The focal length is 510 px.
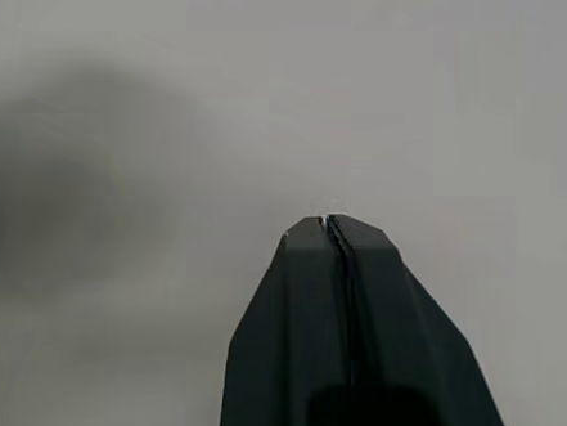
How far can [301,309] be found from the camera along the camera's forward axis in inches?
2.63

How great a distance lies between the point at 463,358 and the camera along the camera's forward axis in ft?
0.216

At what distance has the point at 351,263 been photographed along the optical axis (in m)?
0.075

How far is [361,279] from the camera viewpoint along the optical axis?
0.235 ft

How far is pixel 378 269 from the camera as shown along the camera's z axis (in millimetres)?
73

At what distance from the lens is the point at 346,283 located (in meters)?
0.075

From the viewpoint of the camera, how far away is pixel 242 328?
2.67 inches
